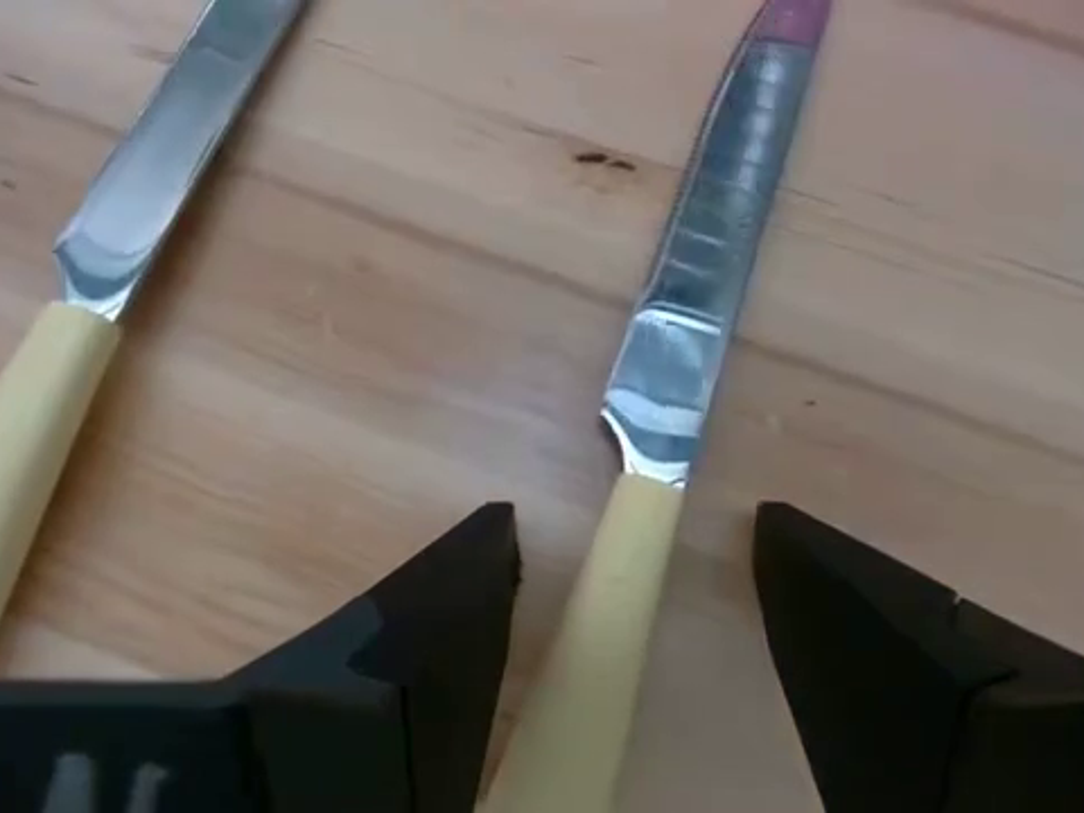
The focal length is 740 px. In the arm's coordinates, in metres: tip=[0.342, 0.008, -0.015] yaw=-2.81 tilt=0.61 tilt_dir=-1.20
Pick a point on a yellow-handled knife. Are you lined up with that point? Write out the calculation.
Yellow-handled knife: pixel (676, 371)
Going straight down, the gripper lands at: (638, 534)
Gap right in the image ≈ 0.005 m
Gap up in the image ≈ 0.025 m
Image right, in the arm's axes = (cos(yaw), sin(yaw)) = (cos(-2.81), sin(-2.81)) = (-0.946, -0.326)
Image up, in the arm's axes = (-sin(yaw), cos(yaw)) = (0.326, -0.946)
Move = gap right * image right + gap up * image up = 0.005 * (-0.946, -0.326) + 0.025 * (0.326, -0.946) = (0.003, -0.025) m
New position = tip + move = (0.342, 0.008) + (0.003, -0.025) = (0.345, -0.017) m
Length of the move = sqrt(0.003^2 + (-0.025)^2) = 0.025 m
Lined up (within 0.02 m)? 0.025 >= 0.02, so no
